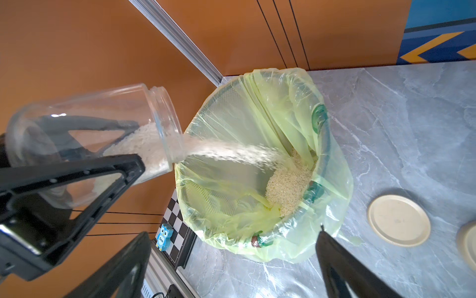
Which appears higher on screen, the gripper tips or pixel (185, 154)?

Pixel (185, 154)

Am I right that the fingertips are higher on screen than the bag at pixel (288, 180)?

No

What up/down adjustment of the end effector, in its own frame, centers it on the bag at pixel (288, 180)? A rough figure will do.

Down 16 centimetres

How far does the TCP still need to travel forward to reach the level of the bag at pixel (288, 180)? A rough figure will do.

26 centimetres

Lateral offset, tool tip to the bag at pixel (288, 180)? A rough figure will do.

Right 13 centimetres

